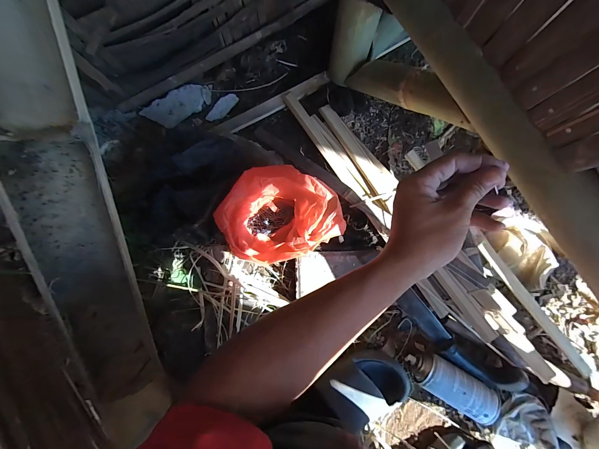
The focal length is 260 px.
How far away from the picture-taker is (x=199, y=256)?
536mm

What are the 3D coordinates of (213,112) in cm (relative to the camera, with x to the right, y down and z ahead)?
(-18.3, -23.7, 55.6)

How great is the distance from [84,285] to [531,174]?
542 mm

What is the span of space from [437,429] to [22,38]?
2.729ft

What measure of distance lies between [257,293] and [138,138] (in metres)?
0.40

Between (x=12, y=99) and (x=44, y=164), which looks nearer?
(x=12, y=99)

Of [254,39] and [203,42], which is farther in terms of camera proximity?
[254,39]

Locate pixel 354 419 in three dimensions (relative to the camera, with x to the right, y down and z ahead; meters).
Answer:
(0.097, 0.342, 0.462)

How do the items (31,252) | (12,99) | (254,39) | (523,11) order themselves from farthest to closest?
(254,39) > (31,252) > (12,99) > (523,11)

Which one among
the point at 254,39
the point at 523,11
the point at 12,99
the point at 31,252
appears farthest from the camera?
the point at 254,39

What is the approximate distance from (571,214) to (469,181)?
0.12 metres

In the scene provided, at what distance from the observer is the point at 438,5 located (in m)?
0.28

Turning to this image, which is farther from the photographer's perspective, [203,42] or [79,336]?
[203,42]

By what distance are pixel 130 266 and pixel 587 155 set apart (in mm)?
498

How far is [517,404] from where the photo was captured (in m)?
0.46

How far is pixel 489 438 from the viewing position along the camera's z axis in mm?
499

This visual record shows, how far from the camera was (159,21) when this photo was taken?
16.42 inches

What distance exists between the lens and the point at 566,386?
0.47 m

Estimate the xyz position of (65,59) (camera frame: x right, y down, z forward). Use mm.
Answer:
(-213, -150, 240)

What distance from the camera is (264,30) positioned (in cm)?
52.6

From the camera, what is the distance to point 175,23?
431 mm

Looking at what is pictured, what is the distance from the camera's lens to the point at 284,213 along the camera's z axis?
20.97 inches

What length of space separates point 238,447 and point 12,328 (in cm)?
41.4
